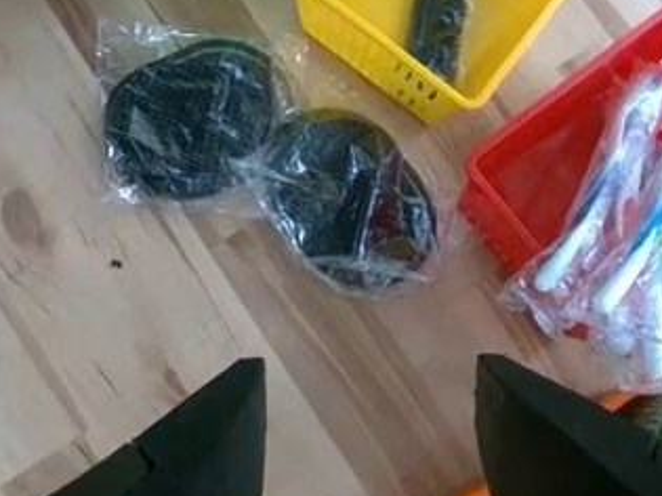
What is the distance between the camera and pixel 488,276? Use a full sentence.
The camera sees pixel 488,276 at a depth of 35.3 centimetres.

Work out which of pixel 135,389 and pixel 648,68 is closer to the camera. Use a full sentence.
Of pixel 135,389 and pixel 648,68, nearest the camera position is pixel 135,389.

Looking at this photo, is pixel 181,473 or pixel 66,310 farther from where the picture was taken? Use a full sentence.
Between pixel 66,310 and pixel 181,473, the one that lies farther from the camera is pixel 66,310.

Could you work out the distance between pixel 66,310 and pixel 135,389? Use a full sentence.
The vector from pixel 66,310 to pixel 135,389 has a length of 4.9 centimetres.

